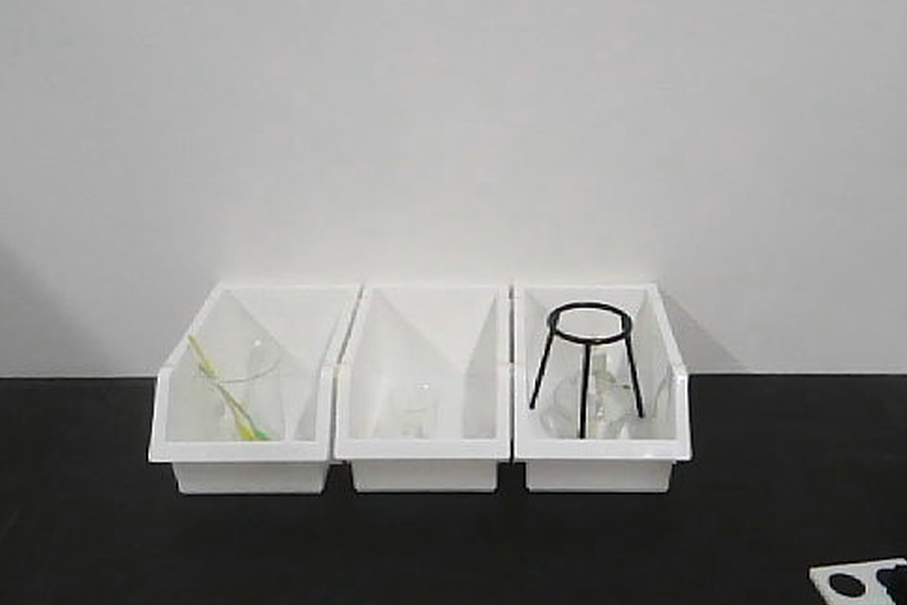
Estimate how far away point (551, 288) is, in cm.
98.8
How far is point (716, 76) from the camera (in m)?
0.902
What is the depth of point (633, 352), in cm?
99.9
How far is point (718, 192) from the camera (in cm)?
94.5
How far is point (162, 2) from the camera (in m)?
0.878
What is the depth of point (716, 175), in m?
0.939
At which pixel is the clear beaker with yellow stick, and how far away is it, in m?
(248, 389), 0.990 m
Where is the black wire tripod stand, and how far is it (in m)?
(622, 337), 0.988 m
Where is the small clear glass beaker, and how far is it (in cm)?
(414, 401), 97.0 cm
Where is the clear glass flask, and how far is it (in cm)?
(611, 414), 92.0 cm
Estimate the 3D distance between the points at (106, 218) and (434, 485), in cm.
45.4
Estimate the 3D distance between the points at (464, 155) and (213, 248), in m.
0.284
